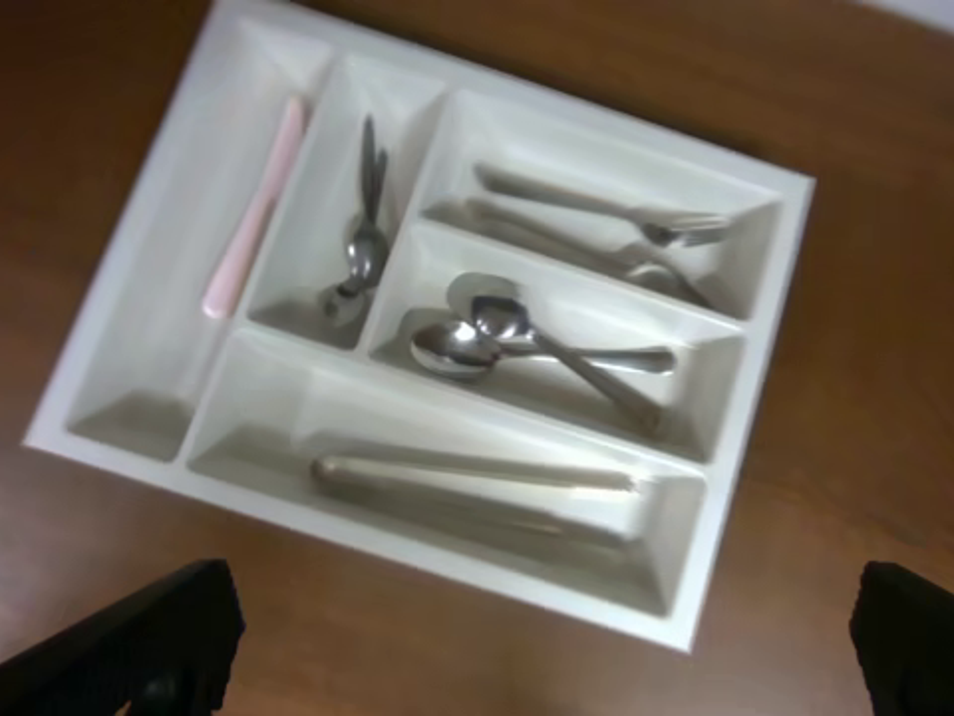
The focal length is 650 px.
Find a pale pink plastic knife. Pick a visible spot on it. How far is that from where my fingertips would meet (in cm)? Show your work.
Where the fingertips would meet: at (537, 592), depth: about 9.5 cm
Pale pink plastic knife: at (223, 289), depth: about 46.7 cm
Forward = object depth - fingertip depth = 46.7 - 9.5 = 37.2 cm
Right of the fingertips: about -22.9 cm
Down from the fingertips: about -8.3 cm
Distance = sqrt(forward^2 + right^2 + down^2) = sqrt(37.2^2 + (-22.9)^2 + (-8.3)^2) = 44.5 cm
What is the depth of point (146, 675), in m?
0.075
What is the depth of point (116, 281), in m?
0.421
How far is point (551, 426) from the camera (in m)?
0.428
